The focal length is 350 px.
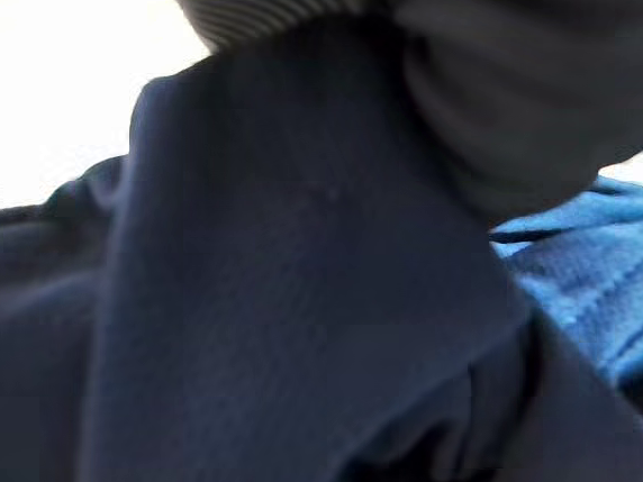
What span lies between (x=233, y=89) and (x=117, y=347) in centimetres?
5.7

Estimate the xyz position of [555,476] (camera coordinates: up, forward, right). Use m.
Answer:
(-0.043, 0.061, 0.043)

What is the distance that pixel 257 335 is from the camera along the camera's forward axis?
2.46 inches

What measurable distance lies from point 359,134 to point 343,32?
23 mm

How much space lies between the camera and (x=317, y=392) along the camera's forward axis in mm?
59

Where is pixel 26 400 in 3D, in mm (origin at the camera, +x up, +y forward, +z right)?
(-29, 65, -54)

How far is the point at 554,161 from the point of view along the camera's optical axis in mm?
69

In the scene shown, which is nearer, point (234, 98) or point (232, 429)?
point (232, 429)

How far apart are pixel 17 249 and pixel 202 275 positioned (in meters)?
0.050

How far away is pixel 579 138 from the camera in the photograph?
0.066 meters

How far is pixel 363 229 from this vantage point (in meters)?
0.070

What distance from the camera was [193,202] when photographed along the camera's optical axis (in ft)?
0.236

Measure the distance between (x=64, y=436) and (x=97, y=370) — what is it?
14mm

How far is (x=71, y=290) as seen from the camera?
74mm

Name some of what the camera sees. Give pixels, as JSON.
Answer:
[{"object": "dark blue fabric", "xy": [283, 303]}]

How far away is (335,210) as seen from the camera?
70mm
